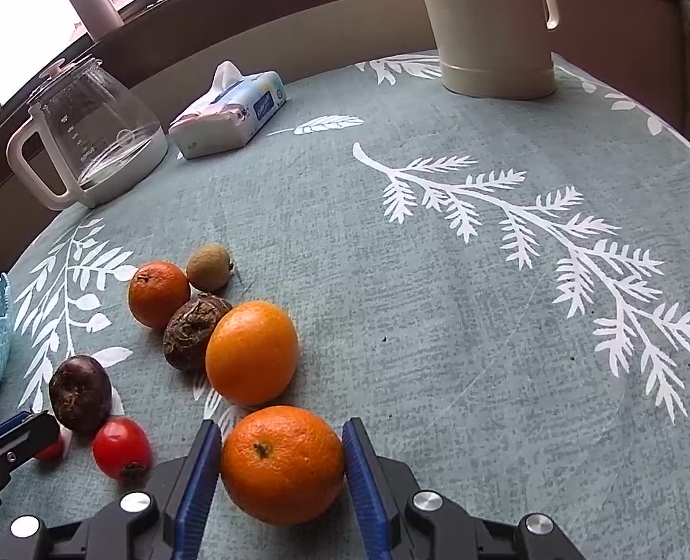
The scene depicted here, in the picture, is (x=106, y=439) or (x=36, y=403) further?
(x=36, y=403)

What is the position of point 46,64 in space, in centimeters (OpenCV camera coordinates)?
(-64.0, -54.0, 57.5)

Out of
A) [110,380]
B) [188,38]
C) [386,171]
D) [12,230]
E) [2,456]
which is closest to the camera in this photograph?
[2,456]

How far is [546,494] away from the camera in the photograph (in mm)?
100

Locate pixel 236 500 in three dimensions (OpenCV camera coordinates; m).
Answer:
(-0.032, 0.067, 0.099)

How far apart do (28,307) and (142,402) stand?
24.3 cm

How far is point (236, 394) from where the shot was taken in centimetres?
14.2

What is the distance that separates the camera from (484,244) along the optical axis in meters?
0.186

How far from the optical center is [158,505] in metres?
0.067

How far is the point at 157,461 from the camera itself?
5.63 inches

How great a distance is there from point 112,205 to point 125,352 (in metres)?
0.271

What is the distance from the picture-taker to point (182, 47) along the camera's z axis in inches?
20.35

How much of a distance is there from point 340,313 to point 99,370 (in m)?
0.134

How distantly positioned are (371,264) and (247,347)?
8.4 centimetres

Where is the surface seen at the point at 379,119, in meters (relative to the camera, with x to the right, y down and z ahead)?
(0.034, -0.142, 0.318)

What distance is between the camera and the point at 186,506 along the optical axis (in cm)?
6.9

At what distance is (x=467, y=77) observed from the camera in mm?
325

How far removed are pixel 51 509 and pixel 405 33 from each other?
0.700 metres

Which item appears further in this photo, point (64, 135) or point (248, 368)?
point (64, 135)

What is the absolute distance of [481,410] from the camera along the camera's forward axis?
0.129m

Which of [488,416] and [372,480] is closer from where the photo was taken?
[372,480]

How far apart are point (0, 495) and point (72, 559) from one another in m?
0.199

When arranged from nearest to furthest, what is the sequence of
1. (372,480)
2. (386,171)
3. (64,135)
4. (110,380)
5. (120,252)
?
(372,480), (110,380), (386,171), (120,252), (64,135)
